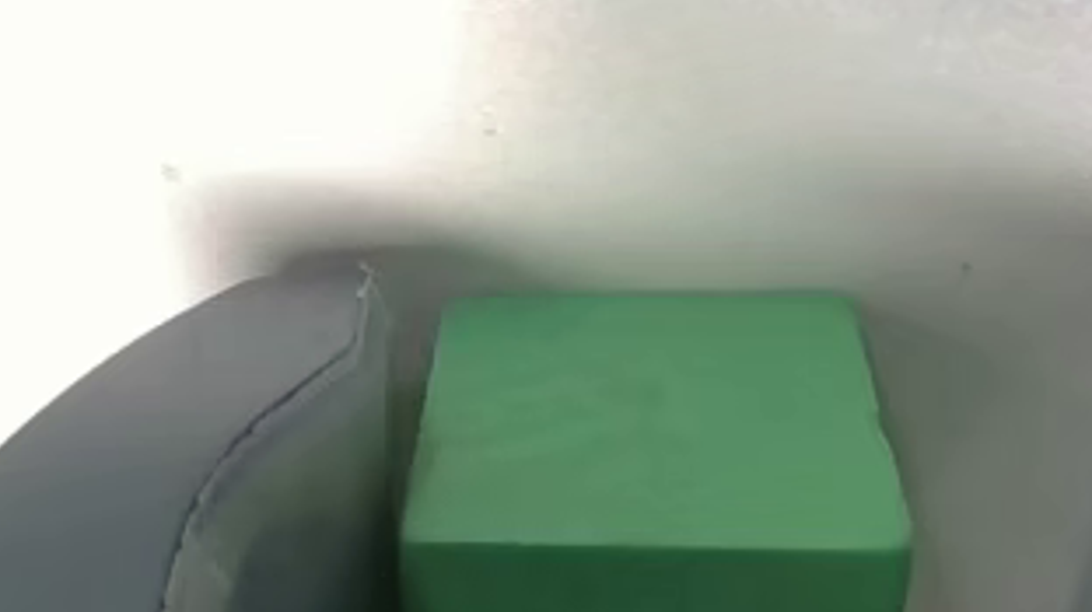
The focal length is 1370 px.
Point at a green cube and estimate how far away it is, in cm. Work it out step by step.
Location: (656, 547)
Edge pixels: (404, 564), (908, 564)
Size in the image = 908 - 404 = 504 px
Physical size ~ 3.7 cm
Depth = focal length * physical size / size in the image = 1370 * 3.7 / 504 = 10.1 cm
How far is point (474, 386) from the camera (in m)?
0.122
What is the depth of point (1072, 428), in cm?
13.6
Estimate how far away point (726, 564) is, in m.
0.101
